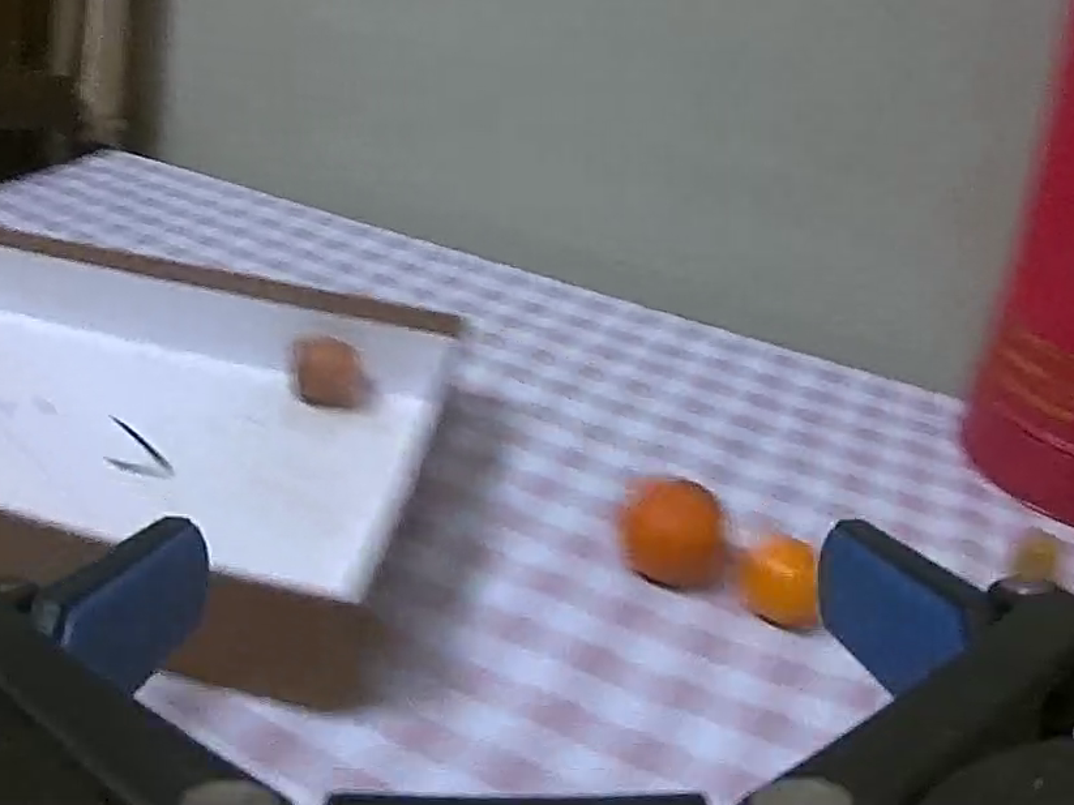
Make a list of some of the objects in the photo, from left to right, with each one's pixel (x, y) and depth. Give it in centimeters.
- small brown object: [328, 371], 42.0 cm
- orange fruit: [674, 534], 33.4 cm
- orange fruit: [778, 577], 32.3 cm
- small yellowish-brown object: [1038, 555], 34.7 cm

